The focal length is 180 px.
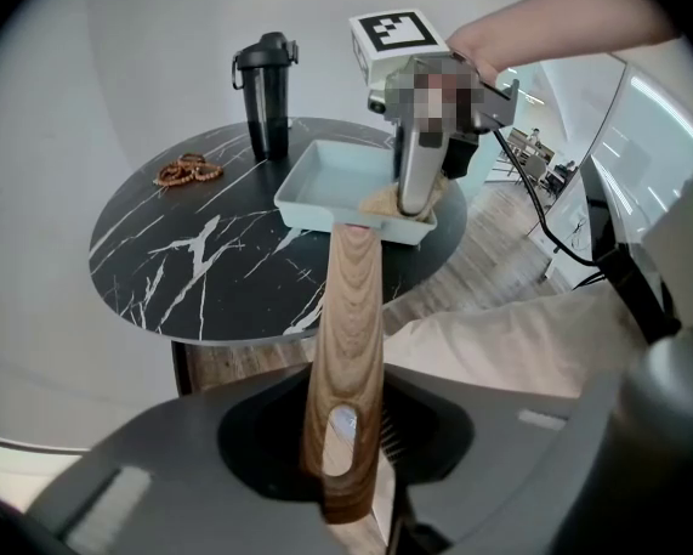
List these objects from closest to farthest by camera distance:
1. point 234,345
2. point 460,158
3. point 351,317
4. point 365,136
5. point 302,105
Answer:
point 351,317, point 234,345, point 460,158, point 365,136, point 302,105

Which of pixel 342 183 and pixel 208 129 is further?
pixel 208 129

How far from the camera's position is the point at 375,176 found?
28.1 centimetres

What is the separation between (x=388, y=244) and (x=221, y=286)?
0.171 m

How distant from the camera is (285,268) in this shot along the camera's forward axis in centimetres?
16.1

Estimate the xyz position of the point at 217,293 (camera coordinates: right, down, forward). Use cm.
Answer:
(-11.1, 1.4, 13.8)

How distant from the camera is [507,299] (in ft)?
3.589

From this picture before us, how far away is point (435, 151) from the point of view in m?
0.120

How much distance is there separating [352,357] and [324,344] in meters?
0.015

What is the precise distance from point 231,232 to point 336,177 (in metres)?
0.178

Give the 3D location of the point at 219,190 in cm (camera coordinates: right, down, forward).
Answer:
(-19.1, -13.1, 22.4)

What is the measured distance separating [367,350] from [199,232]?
21.9 cm

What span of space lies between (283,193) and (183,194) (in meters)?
0.198

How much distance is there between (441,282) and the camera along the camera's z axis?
43.18 inches

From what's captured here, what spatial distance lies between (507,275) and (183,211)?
1.863 metres

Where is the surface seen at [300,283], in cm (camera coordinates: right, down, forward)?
(-4.0, 0.5, 15.5)

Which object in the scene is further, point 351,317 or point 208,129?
point 208,129

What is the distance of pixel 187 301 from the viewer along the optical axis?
0.423 feet

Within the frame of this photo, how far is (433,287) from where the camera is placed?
3.512ft

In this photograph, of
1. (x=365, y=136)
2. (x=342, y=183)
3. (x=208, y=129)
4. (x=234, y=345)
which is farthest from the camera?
(x=208, y=129)

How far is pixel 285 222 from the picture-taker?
0.178m

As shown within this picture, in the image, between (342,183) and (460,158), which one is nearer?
(460,158)

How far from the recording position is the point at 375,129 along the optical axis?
525mm
